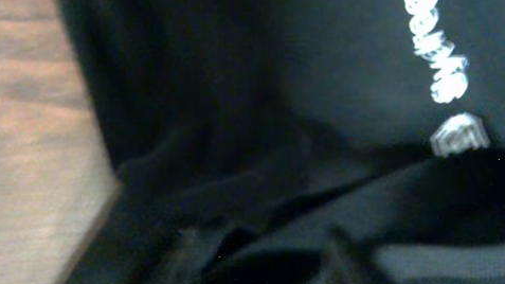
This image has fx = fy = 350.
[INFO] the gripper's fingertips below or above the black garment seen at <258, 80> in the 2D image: Below.
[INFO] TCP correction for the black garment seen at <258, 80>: Right 0 cm and up 3 cm.
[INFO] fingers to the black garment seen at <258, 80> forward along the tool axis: 6 cm.
